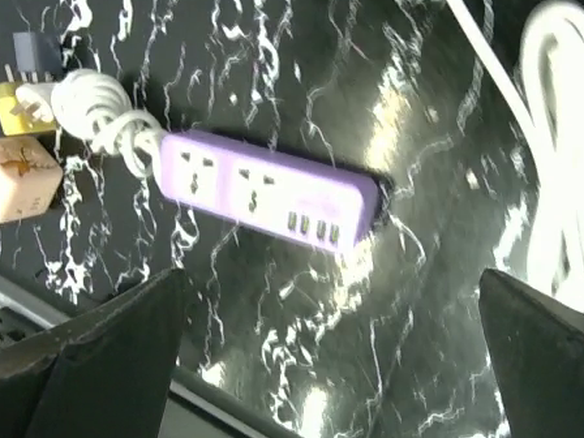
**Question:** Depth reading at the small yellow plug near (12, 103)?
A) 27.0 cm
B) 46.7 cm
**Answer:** B

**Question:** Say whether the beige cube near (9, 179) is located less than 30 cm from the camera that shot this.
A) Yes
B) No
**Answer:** B

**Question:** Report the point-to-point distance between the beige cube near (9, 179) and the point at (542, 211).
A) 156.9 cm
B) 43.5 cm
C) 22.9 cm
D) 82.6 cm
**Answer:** B

